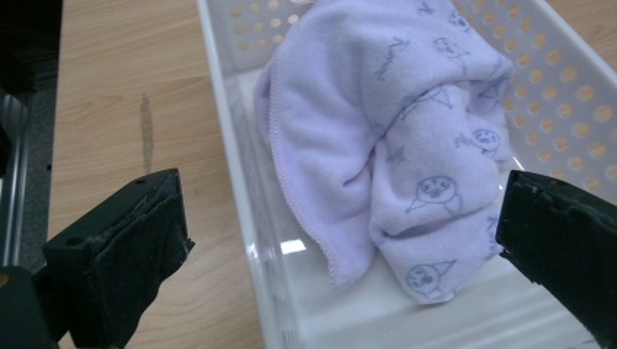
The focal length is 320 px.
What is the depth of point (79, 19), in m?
0.320
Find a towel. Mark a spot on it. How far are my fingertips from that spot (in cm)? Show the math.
Where the fingertips would meet: pixel (337, 192), depth ≈ 11.2 cm
Towel: pixel (384, 79), depth ≈ 18.6 cm
Forward = object depth - fingertip depth = 18.6 - 11.2 = 7.4 cm
Right of the fingertips ≈ 3.5 cm
Down from the fingertips ≈ -6.3 cm
Total distance = √(forward² + right² + down²) = √(7.4² + 3.5² + (-6.3)²) = 10.3 cm
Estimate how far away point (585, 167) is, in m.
0.191
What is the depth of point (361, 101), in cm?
20.8
